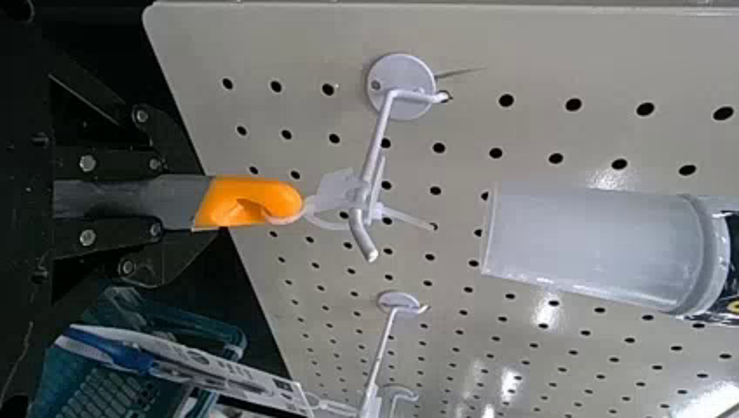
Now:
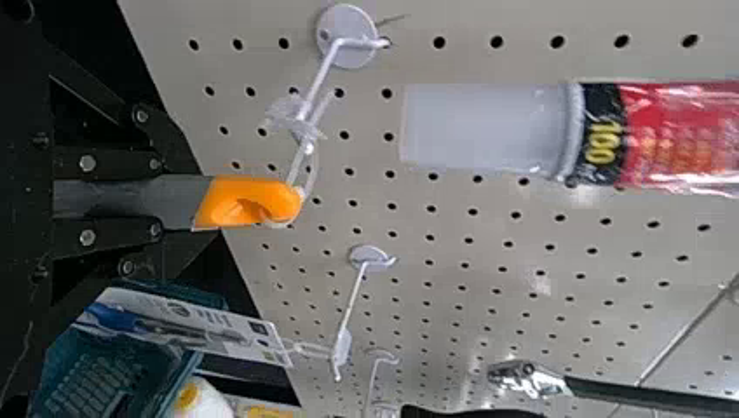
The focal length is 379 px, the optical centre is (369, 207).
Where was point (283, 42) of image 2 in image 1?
[327, 88]
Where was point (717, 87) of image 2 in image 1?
out of view
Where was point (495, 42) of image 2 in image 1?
[572, 105]
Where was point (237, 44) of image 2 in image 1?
[276, 86]
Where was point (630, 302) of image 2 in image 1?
[682, 369]
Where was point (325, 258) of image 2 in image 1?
[351, 299]
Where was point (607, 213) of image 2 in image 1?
hidden
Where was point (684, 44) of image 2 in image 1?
out of view
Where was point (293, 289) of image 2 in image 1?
[314, 324]
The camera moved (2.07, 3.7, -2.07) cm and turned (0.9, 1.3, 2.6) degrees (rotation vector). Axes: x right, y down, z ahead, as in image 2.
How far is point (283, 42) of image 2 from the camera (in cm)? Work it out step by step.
In image 1: (327, 88)
Lens distortion: small
With the camera's turn undone = (327, 88) rotated by (-0.9, -1.3, -2.6) degrees = (313, 96)
Shift in y = 96 − 42 = 54 px
Pixels from centre = 96 − 207 = -111 px
Depth = (focal length × move down − pixels from centre × move ahead) / shift = (379 × 3.7 − (-111) × (-2.07)) / 54 = (1402.3 − 229.77) / 54 = 1172.53 / 54 = 21.7 cm
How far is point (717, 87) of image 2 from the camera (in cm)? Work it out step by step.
In image 1: out of view, so can't triangulate
Depth by eye ≈ 10.7 cm
